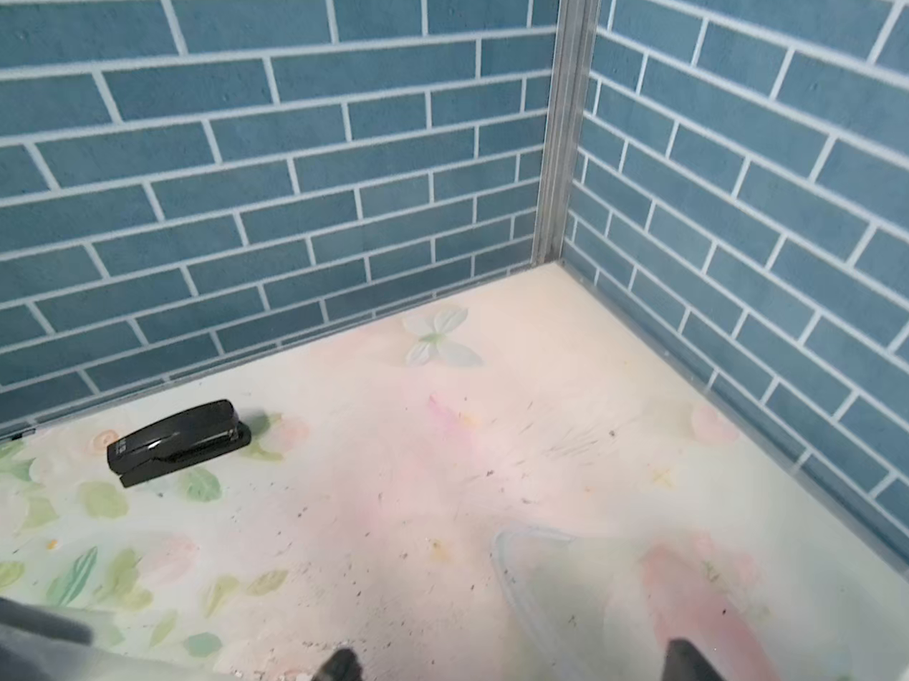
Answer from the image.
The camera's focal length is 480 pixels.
**How big is the gap between the gripper tips and the black stapler located at <203, 432>, in cm?**
Roughly 42.5 cm.

